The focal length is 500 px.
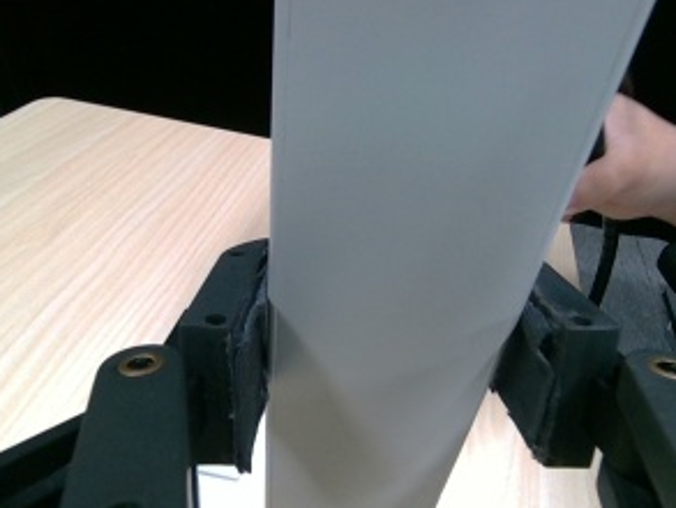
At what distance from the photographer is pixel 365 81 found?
0.213 ft

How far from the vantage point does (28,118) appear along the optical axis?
1.774ft

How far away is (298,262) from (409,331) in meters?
0.023

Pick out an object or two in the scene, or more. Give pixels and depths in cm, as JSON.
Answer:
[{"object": "post", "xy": [423, 257], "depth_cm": 7.8}]

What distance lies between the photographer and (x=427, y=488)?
11.7 centimetres

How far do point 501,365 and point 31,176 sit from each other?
48.4cm

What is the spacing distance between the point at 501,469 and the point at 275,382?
228 millimetres

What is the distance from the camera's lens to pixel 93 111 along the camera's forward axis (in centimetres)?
56.1

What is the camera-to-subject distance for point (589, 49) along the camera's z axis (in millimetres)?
61

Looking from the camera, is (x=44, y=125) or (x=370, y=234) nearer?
(x=370, y=234)

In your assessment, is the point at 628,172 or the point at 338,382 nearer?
the point at 338,382

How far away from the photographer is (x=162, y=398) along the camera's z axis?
0.063m

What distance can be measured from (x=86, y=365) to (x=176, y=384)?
27.6cm

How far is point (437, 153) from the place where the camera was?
69mm

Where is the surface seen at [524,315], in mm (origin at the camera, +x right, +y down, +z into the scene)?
(32, 11, 87)

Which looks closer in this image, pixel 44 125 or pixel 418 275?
pixel 418 275

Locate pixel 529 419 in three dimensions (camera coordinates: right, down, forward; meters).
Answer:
(0.032, 0.027, 0.083)

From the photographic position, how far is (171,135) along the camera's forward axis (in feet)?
1.757
